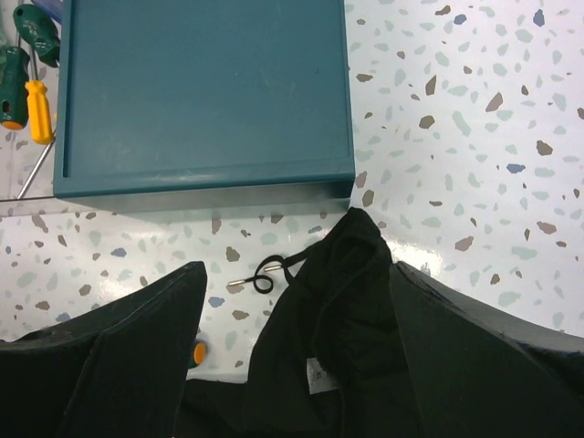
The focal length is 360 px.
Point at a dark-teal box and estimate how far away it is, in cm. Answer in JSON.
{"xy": [197, 102], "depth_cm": 27.2}
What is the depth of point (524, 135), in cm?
40.0
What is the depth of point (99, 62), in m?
0.28
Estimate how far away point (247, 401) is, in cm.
33.0
